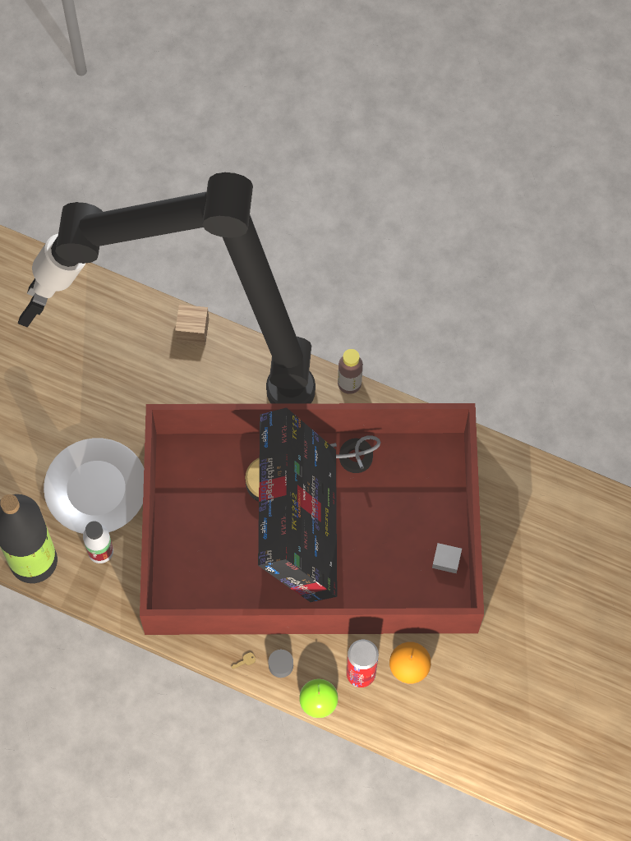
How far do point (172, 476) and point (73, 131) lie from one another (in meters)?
1.518

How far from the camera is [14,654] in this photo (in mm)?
4229

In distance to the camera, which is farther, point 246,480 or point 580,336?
point 580,336

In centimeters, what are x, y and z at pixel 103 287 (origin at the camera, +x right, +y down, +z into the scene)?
(-41.0, -25.9, 366.7)

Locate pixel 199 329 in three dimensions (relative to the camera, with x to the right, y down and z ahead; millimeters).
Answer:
(-220, -171, 3573)

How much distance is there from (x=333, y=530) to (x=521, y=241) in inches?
57.30

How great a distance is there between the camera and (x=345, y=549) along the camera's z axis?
11.365 feet

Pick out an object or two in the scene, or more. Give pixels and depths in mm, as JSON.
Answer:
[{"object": "key", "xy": [246, 660], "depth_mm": 3383}, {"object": "cube", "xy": [191, 324], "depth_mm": 3577}]

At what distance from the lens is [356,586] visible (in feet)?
11.278

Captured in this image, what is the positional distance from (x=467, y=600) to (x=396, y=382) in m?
1.141

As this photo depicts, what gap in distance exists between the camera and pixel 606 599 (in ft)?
11.269

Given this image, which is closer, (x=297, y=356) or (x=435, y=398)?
(x=297, y=356)

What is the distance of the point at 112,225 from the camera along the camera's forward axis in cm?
303.5

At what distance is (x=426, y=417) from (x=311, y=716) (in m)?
0.589

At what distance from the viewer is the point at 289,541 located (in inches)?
127.79

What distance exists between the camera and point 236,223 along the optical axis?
2.903 meters

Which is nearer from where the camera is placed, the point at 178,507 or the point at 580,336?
the point at 178,507

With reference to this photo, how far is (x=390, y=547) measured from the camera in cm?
346.7
